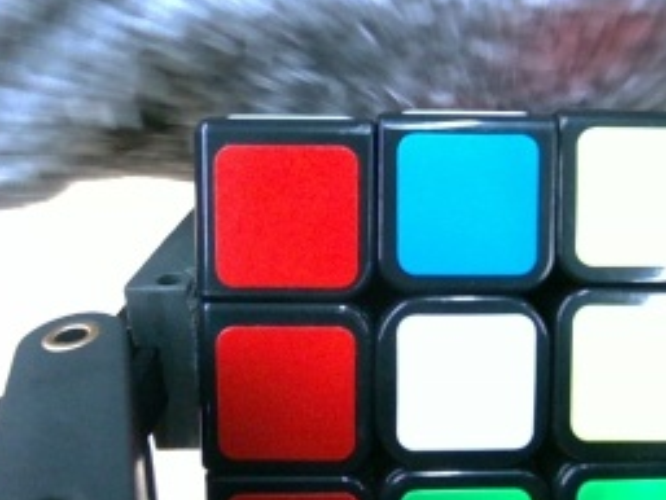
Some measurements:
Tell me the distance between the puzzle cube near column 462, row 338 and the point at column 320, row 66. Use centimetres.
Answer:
About 4 centimetres.
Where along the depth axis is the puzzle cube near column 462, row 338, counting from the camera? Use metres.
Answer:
About 0.07 metres from the camera.
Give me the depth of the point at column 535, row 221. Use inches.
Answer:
The point at column 535, row 221 sits about 3 inches away.
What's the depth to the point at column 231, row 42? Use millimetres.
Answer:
Close to 80 millimetres.
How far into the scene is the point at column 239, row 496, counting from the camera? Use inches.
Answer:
Close to 3 inches.
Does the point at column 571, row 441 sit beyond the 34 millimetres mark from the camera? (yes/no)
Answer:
Yes.
